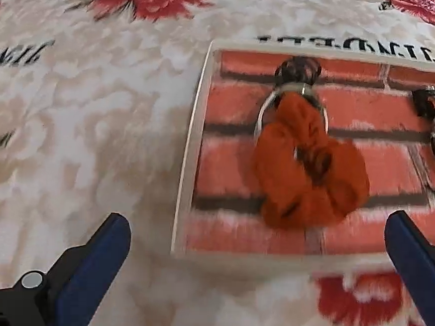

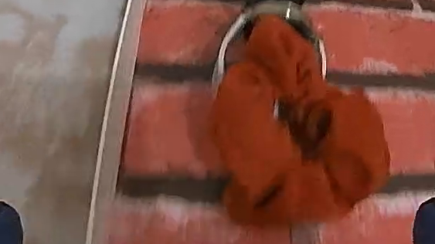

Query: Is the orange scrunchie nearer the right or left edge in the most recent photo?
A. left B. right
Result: B
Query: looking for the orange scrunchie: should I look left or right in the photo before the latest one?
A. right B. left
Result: A
